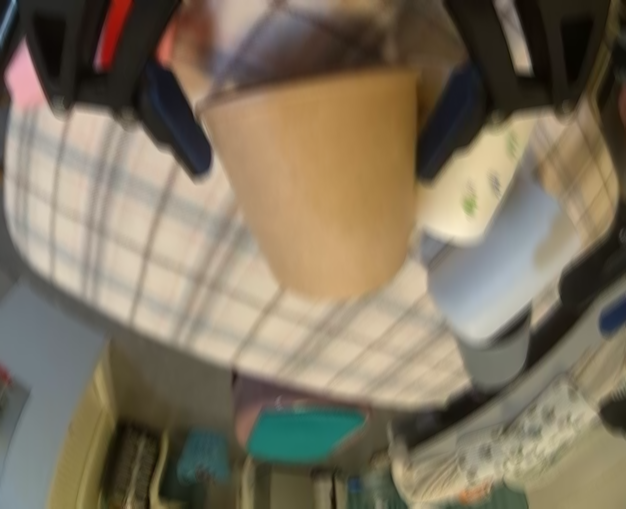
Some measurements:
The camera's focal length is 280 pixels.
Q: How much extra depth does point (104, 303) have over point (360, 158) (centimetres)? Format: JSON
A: {"result_cm": 12.7}
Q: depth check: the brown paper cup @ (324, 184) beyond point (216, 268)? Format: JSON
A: {"result": false}
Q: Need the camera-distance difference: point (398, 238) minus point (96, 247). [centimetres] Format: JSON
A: {"result_cm": -6.5}
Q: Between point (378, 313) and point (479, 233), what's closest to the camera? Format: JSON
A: {"result": "point (479, 233)"}
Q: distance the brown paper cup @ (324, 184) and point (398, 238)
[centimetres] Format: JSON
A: {"result_cm": 4.5}
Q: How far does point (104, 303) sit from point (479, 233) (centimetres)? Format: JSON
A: {"result_cm": 29.6}
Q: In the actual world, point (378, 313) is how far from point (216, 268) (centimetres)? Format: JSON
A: {"result_cm": 13.4}
